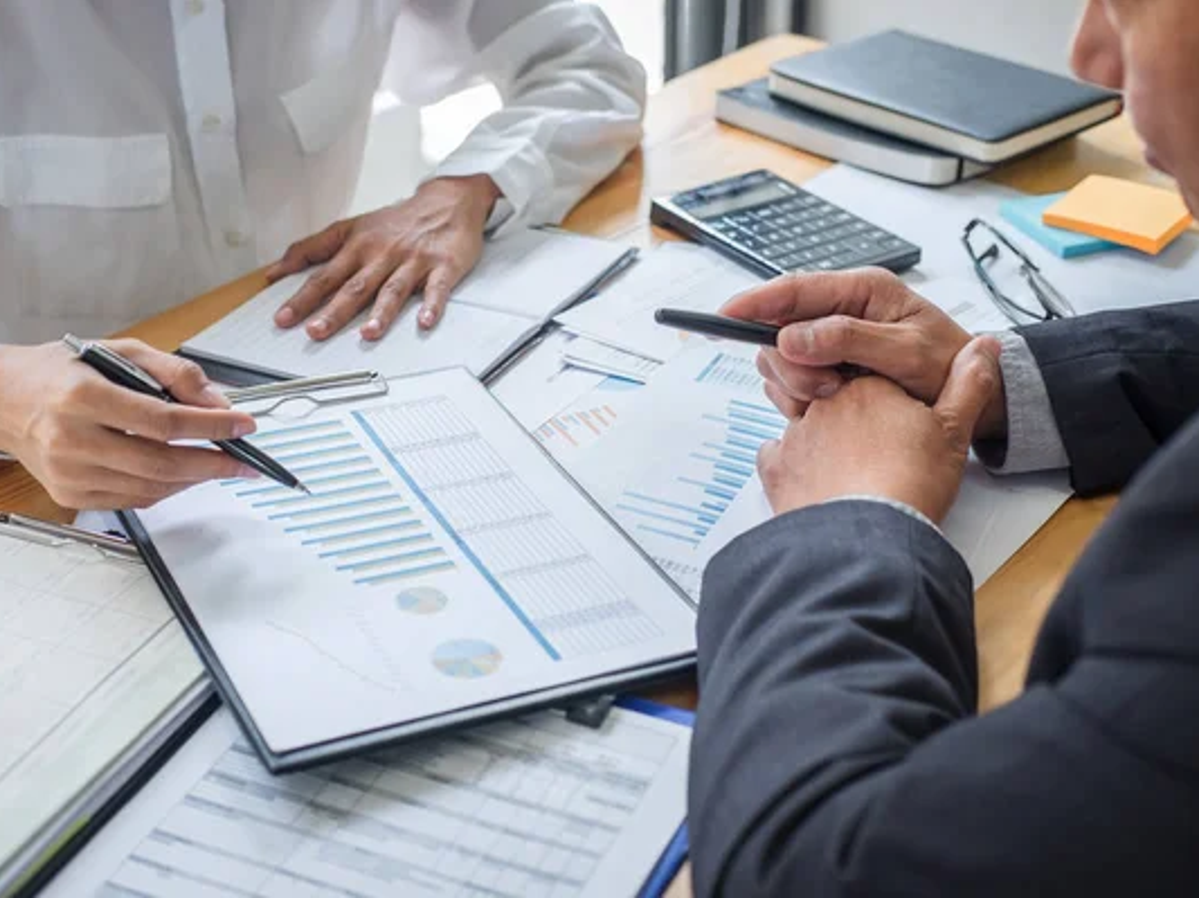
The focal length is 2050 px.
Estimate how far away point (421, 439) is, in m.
1.026
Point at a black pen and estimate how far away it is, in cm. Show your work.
Position in the image: (160, 392)
Endpoints: (66, 336), (309, 491)
Span in the image = sqrt((309 - 66)^2 + (491 - 336)^2) = 288 px
Actual span ≈ 13.8 cm
Distance from the camera = focal length * actual span / span in the image = 2050 * 13.8 / 288 = 98.2 cm
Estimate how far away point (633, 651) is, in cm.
88.6
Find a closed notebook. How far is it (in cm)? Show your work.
Position in the image: (941, 93)
Endpoints: (770, 70), (1112, 115)
Span in the image = sqrt((1112 - 770)^2 + (115 - 70)^2) = 345 px
Actual span ≈ 23.9 cm
Distance from the camera = focal length * actual span / span in the image = 2050 * 23.9 / 345 = 142.0 cm
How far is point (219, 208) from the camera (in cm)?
136.6
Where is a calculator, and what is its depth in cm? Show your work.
Position in the image: (779, 228)
Endpoints: (653, 201), (918, 255)
Span in the image = sqrt((918 - 653)^2 + (255 - 201)^2) = 270 px
Actual span ≈ 16.8 cm
Distance from the camera = focal length * actual span / span in the image = 2050 * 16.8 / 270 = 127.6 cm
